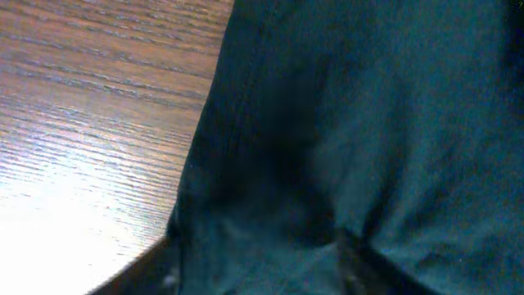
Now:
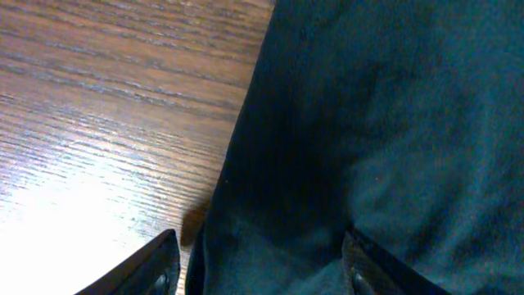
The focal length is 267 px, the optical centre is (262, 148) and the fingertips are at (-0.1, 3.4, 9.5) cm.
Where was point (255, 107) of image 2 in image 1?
[219, 97]
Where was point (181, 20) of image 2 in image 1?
[146, 13]
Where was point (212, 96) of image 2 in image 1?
[179, 87]
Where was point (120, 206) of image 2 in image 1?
[94, 195]
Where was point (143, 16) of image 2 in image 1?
[109, 10]
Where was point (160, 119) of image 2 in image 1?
[129, 110]
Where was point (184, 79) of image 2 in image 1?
[152, 70]
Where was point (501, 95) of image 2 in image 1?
[438, 83]
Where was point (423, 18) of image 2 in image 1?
[366, 14]
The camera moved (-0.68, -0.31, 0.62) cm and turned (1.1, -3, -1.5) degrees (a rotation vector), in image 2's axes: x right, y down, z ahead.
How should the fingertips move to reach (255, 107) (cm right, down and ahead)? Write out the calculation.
Same point in image 1: (219, 97)
Lens distortion: small
Without the rotation = (219, 97) rotated by (-1.1, 3, 1.5) degrees = (235, 102)
Disparity in x = 235 - 255 = -20 px
Pixels from centre = 235 - 262 = -27 px
Depth = (focal length * move right - pixels from centre * move ahead) / disparity = (267 * (-0.68) - (-27) * 0.62) / (-20) = (-181.56 - (-16.74)) / (-20) = -164.82 / (-20) = 8.2 cm
Right of the camera = (x - centre x) * depth / focal length = (255 - 262) * 8.2 / 267 = -0.2 cm
Down from the camera = (y - centre y) * depth / focal length = (107 - 148) * 8.2 / 267 = -1.3 cm
Offset = (right, down, depth) - fingertips = (-0.2, -1.3, 8.2) - (-0.1, 3.4, 9.5) = (-0.1, -4.7, -1.3) cm
Would closing now pinch that exact spot? no
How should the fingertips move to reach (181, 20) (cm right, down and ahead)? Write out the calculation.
Same point in image 1: (146, 13)
Lens distortion: small
Without the rotation = (146, 13) rotated by (-1.1, 3, 1.5) degrees = (167, 19)
Disparity in x = 167 - 181 = -14 px
Pixels from centre = 167 - 262 = -95 px
Depth = (focal length * move right - pixels from centre * move ahead) / disparity = (267 * (-0.68) - (-95) * 0.62) / (-14) = (-181.56 - (-58.9)) / (-14) = -122.66 / (-14) = 8.8 cm
Right of the camera = (x - centre x) * depth / focal length = (181 - 262) * 8.8 / 267 = -2.7 cm
Down from the camera = (y - centre y) * depth / focal length = (20 - 148) * 8.8 / 267 = -4.2 cm
Offset = (right, down, depth) - fingertips = (-2.7, -4.2, 8.8) - (-0.1, 3.4, 9.5) = (-2.6, -7.6, -0.7) cm
Would closing now pinch that exact spot? no
